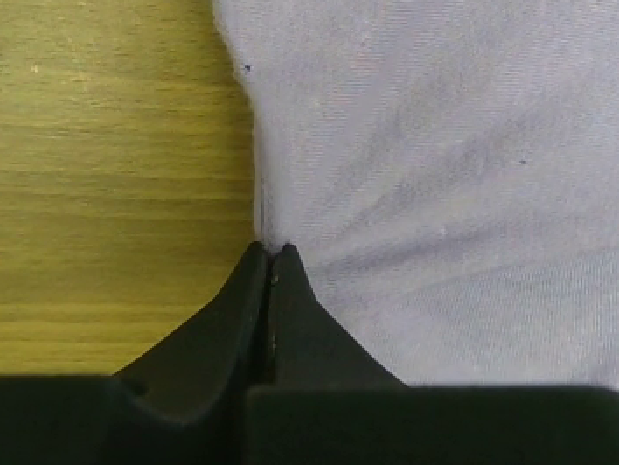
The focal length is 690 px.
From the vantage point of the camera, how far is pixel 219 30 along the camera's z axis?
130 millimetres

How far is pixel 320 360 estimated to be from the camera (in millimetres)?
86

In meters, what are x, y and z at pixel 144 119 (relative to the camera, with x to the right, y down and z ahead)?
(-0.035, -0.024, 0.143)

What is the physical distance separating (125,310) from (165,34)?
0.070 metres

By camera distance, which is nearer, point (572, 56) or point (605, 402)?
point (605, 402)

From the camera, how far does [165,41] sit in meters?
0.135

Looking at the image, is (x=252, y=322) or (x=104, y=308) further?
(x=104, y=308)

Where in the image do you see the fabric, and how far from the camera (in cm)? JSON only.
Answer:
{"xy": [523, 98], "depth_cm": 14.6}

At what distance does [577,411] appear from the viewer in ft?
0.112

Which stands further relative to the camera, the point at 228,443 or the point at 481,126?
the point at 481,126

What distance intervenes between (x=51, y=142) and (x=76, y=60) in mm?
19

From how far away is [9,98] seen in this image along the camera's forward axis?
137 millimetres

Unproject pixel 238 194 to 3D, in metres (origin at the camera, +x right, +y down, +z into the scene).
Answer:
(-0.016, -0.009, 0.155)

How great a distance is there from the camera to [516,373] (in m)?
0.186

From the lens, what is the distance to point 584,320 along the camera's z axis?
0.589ft

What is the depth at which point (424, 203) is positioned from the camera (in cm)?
15.5

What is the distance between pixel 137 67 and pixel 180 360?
0.074 metres
